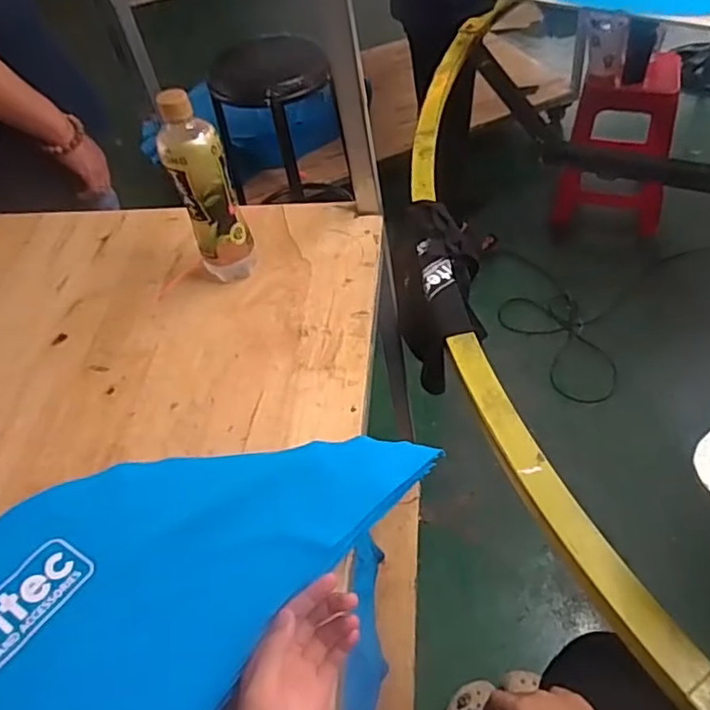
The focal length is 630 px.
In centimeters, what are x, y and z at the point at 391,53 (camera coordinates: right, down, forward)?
(15.3, -116.5, 247.1)

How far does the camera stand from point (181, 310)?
77.2cm

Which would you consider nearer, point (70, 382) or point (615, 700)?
point (615, 700)

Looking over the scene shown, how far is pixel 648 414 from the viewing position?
1.579 m

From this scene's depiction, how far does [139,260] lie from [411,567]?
774mm

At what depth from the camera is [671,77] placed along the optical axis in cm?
170.0

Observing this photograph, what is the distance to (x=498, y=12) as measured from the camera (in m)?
1.453

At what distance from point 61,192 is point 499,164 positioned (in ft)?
4.571

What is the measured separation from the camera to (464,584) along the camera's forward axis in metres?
1.376

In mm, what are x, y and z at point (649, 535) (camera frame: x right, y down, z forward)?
(737, 451, 1483)

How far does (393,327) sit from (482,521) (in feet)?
2.100

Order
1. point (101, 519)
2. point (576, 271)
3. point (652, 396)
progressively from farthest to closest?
point (576, 271)
point (652, 396)
point (101, 519)

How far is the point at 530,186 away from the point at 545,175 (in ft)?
0.205

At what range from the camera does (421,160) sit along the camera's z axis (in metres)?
1.142

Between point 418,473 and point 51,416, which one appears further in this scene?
point 51,416

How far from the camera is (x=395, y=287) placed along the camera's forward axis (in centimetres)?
102.8

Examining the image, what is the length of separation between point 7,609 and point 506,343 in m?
1.417

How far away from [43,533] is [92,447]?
0.158 meters

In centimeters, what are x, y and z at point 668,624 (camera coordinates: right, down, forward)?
(30.1, 25.8, 56.4)

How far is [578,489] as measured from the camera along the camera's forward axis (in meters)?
1.554

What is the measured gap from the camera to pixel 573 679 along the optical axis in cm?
61.2

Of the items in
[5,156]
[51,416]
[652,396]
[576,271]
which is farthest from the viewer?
[576,271]

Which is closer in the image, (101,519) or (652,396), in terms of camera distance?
(101,519)
